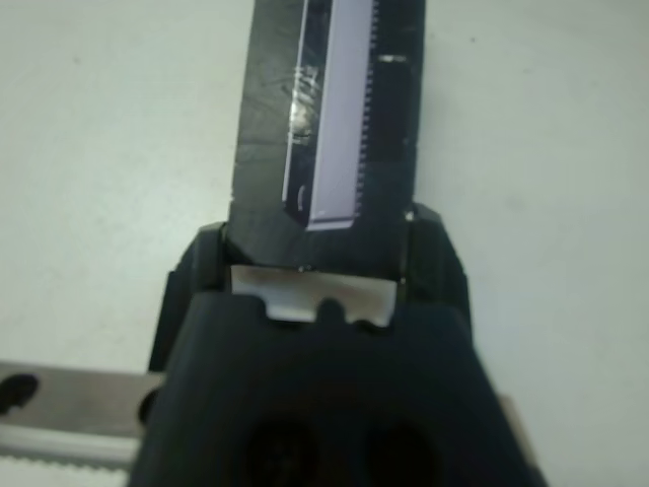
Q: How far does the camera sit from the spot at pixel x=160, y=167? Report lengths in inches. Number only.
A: 5.1
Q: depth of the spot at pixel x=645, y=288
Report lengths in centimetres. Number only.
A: 11.1
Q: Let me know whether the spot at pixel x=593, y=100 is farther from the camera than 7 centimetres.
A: Yes
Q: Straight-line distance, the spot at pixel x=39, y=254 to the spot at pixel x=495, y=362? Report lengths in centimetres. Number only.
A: 17.9
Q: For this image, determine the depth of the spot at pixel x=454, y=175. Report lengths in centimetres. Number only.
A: 13.3
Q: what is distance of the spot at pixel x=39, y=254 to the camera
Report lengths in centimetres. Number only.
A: 11.9
